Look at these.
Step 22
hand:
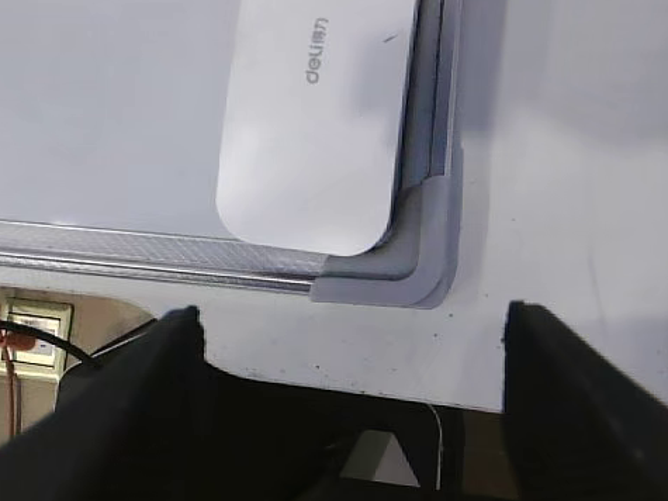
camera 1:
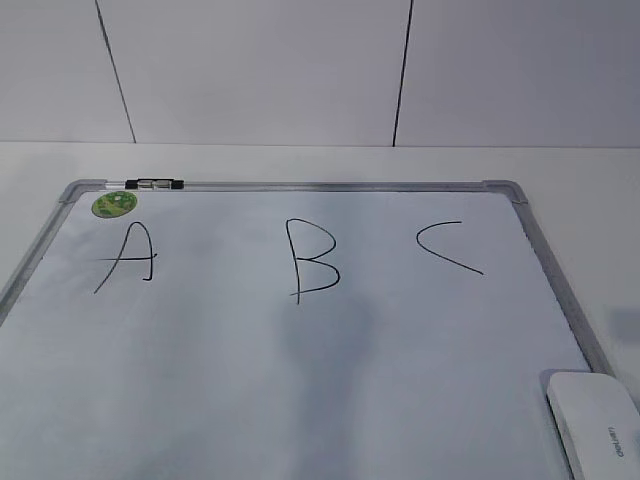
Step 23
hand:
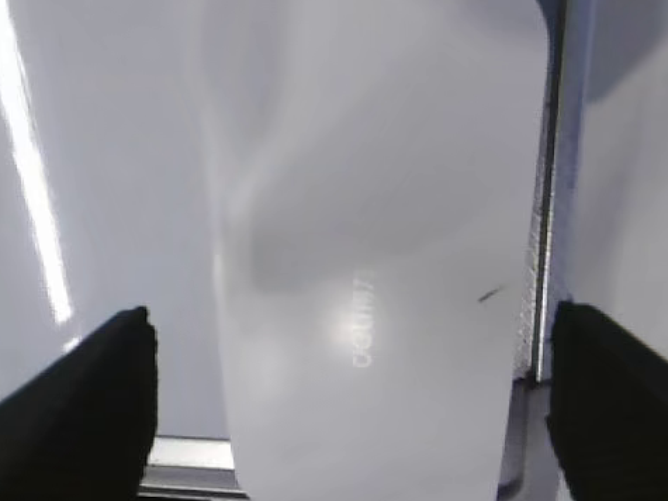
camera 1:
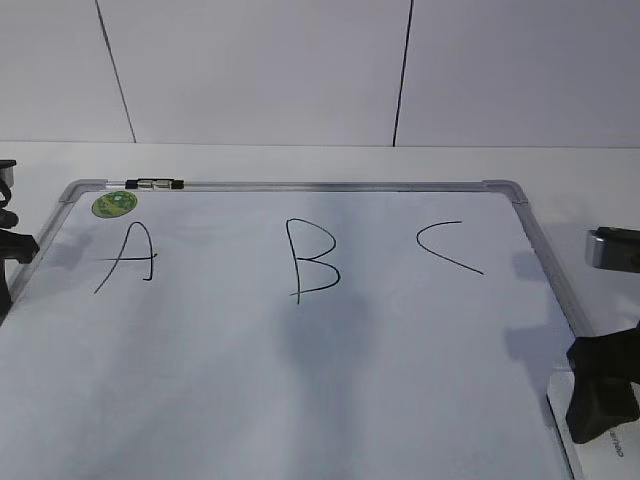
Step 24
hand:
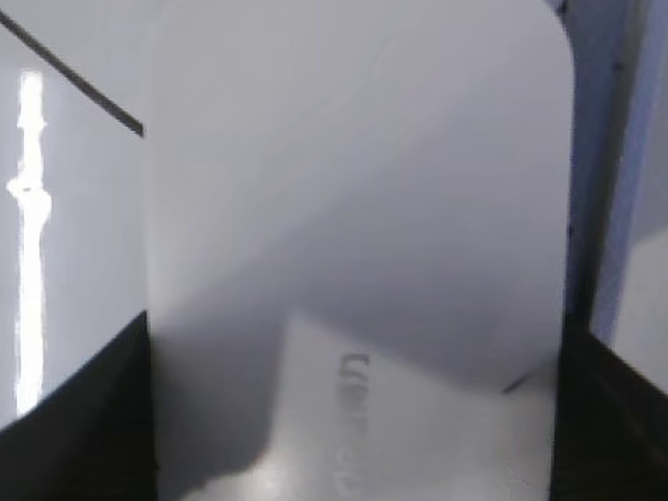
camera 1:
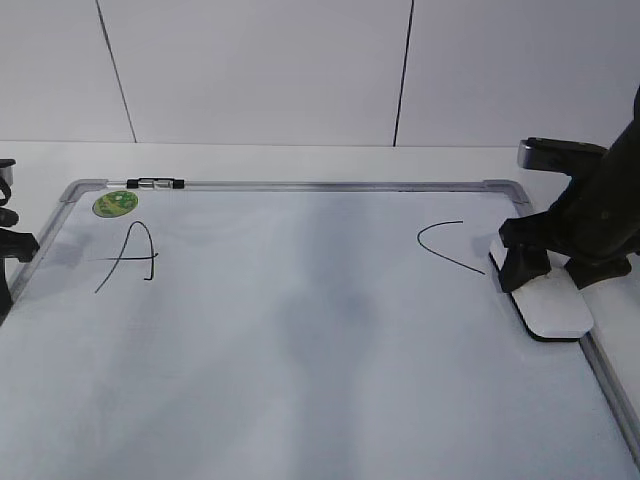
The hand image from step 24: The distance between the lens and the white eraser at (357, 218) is 9.9cm.
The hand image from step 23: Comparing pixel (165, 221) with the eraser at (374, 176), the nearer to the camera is the eraser at (374, 176).
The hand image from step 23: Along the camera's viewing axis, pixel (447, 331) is 13.5cm out.
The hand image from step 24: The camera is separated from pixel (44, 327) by 15.8cm.
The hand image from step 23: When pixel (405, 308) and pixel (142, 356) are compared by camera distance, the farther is pixel (405, 308).
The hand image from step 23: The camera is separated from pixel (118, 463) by 10.4cm.
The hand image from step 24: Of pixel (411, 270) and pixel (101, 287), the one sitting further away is pixel (101, 287).
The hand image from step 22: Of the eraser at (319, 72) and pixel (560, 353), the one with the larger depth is the eraser at (319, 72).
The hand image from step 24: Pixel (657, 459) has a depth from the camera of 7.5cm.
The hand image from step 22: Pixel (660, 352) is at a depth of 24.6cm.
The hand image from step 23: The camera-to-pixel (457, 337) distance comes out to 13.6cm.
